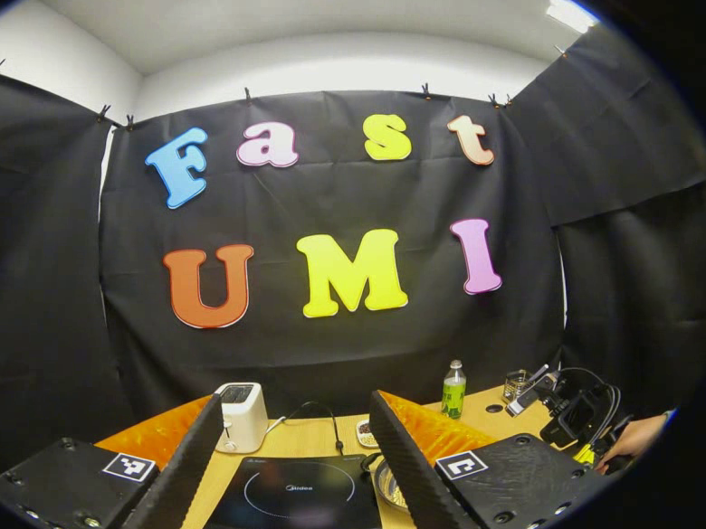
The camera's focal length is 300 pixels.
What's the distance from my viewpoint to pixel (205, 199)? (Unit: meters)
0.879 m
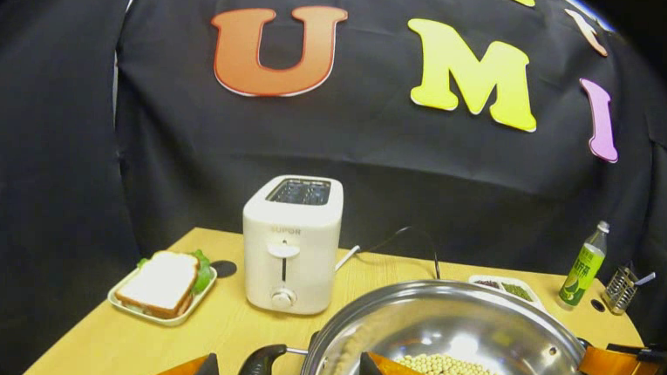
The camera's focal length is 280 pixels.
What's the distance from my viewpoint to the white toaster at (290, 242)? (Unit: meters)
0.324 m
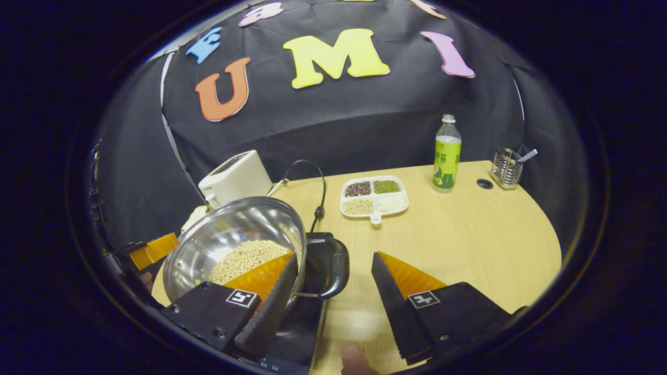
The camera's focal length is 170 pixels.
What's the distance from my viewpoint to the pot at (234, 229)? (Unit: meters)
0.274 m
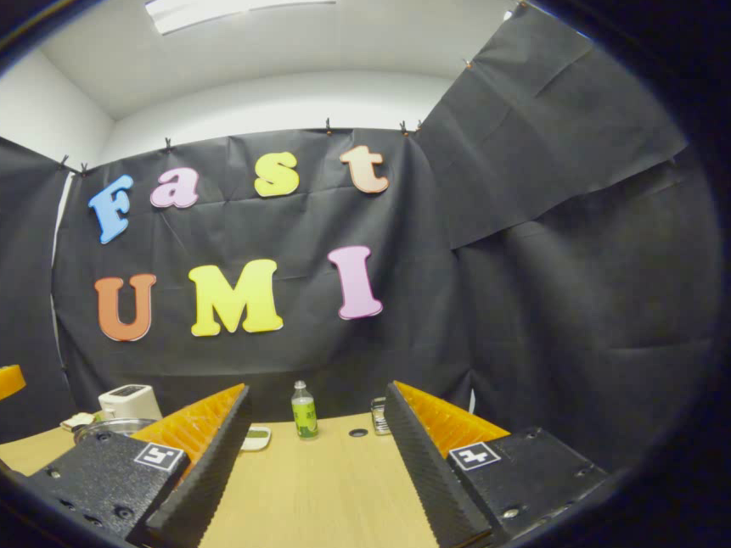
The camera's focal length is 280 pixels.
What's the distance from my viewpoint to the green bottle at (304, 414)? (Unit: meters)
0.637 m
